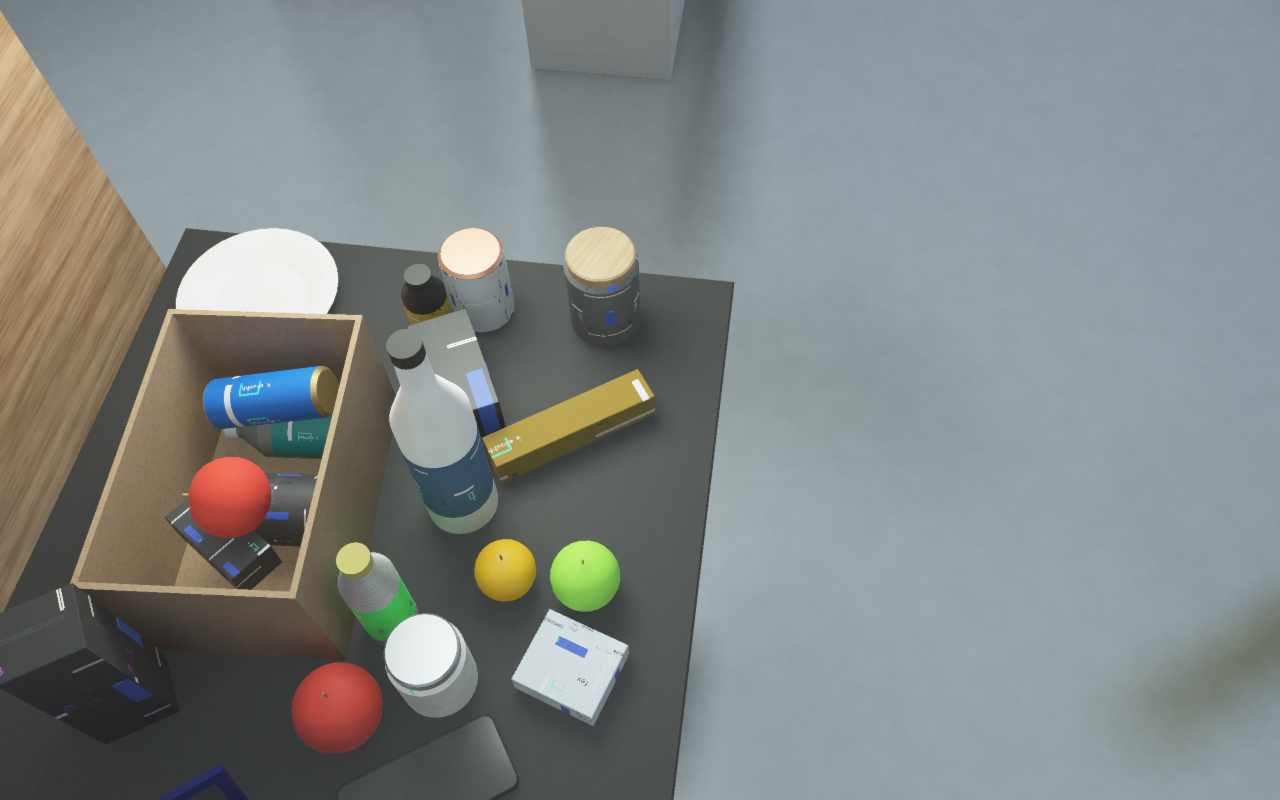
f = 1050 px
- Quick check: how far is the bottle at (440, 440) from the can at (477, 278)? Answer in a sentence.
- I get 0.27 m.
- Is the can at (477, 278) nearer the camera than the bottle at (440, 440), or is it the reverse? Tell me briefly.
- The bottle, by the look of it.
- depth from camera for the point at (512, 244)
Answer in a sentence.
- The point at (512, 244) sits about 2.21 m away.
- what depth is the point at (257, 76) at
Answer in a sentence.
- The camera is 2.50 m from the point at (257, 76).
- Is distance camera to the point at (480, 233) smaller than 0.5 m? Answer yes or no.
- No.
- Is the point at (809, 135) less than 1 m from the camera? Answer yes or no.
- No.
